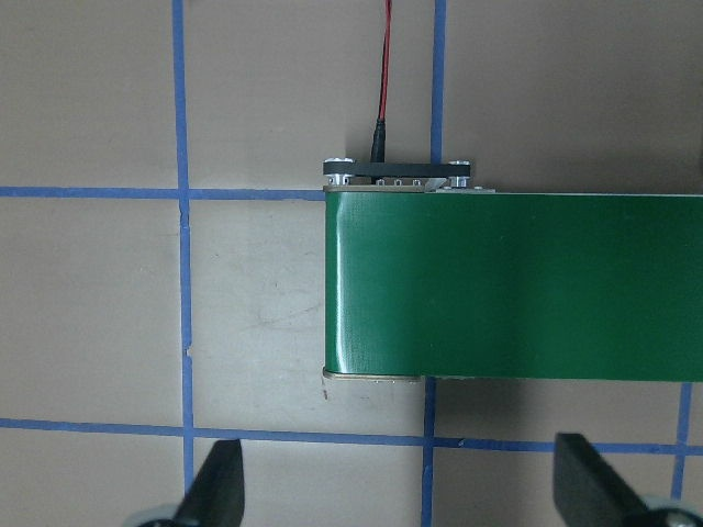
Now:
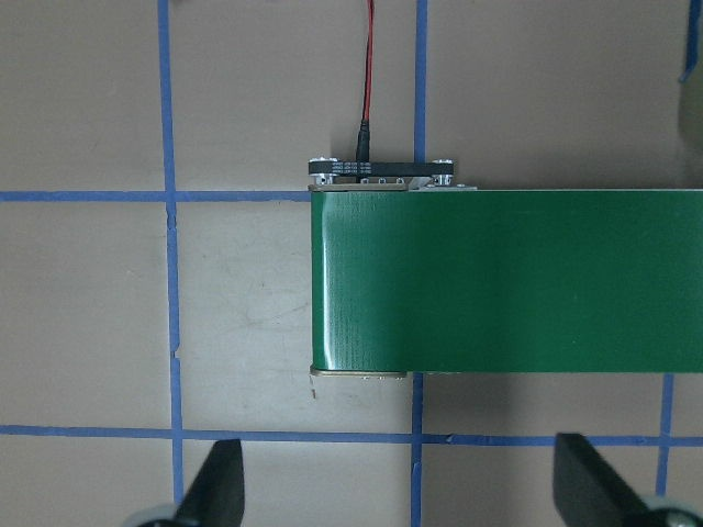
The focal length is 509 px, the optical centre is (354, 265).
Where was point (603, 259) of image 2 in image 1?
[623, 265]
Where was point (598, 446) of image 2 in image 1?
[610, 451]
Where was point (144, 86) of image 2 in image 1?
[159, 82]
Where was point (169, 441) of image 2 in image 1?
[180, 439]
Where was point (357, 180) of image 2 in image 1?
[373, 181]
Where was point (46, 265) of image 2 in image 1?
[59, 261]
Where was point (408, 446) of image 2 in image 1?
[419, 449]
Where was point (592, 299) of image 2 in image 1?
[611, 305]
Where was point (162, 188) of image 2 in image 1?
[175, 185]
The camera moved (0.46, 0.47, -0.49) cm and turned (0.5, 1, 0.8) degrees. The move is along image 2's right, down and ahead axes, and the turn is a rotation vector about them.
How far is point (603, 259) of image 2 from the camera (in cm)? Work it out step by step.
Match in image 1: (623, 265)
Lens distortion: small
Corrected for the turn = (623, 265) rotated by (-0.5, -1, -0.8) degrees = (612, 266)
Disparity in x = 612 − 603 = 9 px, too small to triangulate
Depth by eye ≈ 40.9 cm
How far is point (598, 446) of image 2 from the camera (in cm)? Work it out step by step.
Match in image 1: (610, 451)
Lens distortion: small
Corrected for the turn = (610, 451) rotated by (-0.5, -1, -0.8) degrees = (602, 451)
Disparity in y = 451 − 446 = 5 px, too small to triangulate
Depth by eye ≈ 49.7 cm
